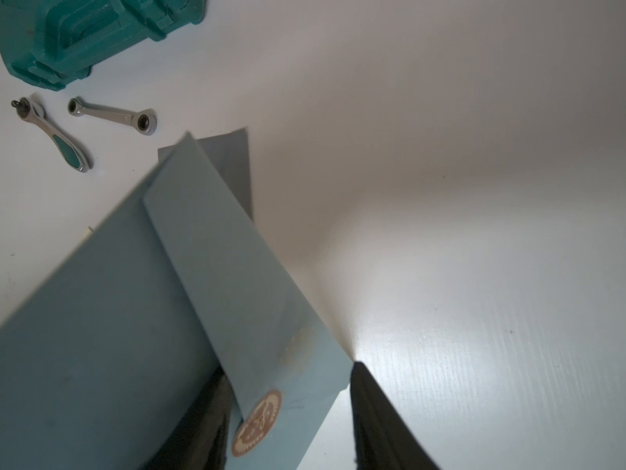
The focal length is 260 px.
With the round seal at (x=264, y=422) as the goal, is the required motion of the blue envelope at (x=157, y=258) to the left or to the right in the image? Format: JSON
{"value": "right"}
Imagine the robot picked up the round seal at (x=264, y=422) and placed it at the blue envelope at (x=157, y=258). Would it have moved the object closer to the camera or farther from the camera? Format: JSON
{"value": "closer"}
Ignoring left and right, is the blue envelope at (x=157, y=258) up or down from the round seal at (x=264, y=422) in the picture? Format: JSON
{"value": "up"}
